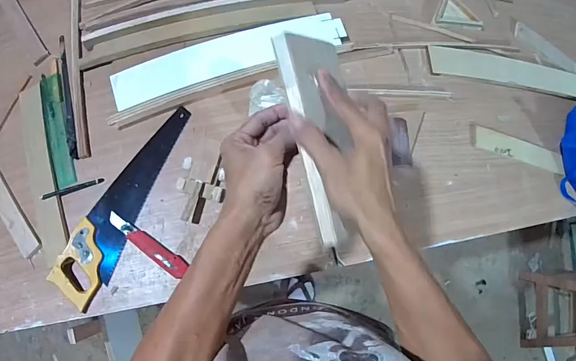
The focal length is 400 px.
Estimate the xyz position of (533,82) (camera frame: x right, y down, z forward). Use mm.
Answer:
(591, -268, 828)

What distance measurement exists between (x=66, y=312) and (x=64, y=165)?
11.11 inches

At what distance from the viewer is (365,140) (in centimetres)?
35.7

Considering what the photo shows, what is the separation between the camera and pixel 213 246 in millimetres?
361

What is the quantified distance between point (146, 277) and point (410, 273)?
0.502m

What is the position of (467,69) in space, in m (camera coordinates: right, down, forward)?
(0.400, -0.269, 0.824)

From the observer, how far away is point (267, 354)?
1.142ft

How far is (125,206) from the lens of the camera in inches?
27.14

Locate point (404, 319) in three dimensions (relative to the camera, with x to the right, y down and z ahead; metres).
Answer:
(0.113, 0.131, 0.356)

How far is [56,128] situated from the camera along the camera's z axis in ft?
2.338

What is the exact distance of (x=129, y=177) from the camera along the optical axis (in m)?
0.705

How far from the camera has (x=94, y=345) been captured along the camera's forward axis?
4.462 ft

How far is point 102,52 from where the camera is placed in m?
0.753

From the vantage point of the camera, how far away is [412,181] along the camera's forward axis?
0.751 meters

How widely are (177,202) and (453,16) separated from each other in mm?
762
